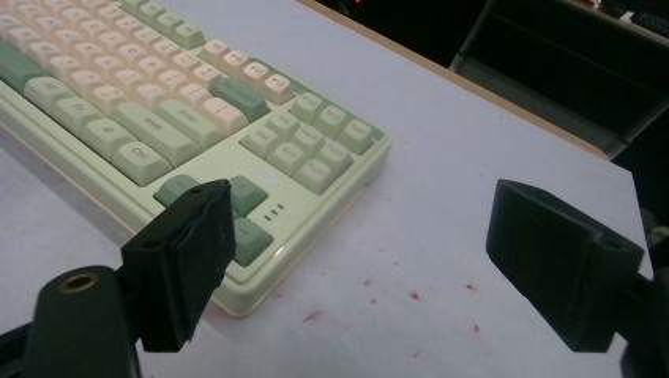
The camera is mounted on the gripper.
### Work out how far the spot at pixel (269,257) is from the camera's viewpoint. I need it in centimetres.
roughly 15.4 cm

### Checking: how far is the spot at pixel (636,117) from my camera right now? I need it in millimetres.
roughly 1319 mm

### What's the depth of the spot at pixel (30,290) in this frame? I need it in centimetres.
roughly 13.7 cm

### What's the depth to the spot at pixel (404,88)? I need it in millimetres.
roughly 376 mm

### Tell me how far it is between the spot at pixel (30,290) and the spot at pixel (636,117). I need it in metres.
roughly 1.782 m

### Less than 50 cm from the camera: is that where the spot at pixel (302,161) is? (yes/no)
yes

